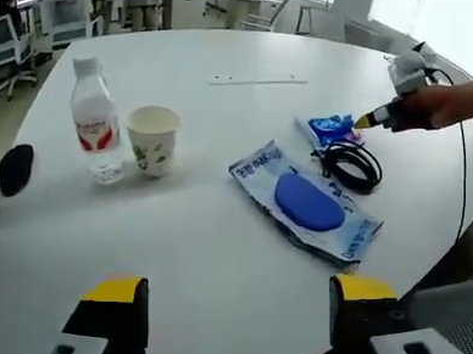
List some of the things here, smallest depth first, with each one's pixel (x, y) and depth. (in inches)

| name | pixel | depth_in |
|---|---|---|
| clear plastic water bottle | [93, 108] | 9.7 |
| paper cup | [152, 129] | 12.8 |
| blue oval object | [300, 200] | 13.5 |
| blue and white packet | [259, 172] | 14.7 |
| black coiled cable | [351, 164] | 17.3 |
| blue and white packet | [321, 131] | 18.2 |
| mesh office chair | [323, 23] | 60.2 |
| mesh office chair | [356, 34] | 87.4 |

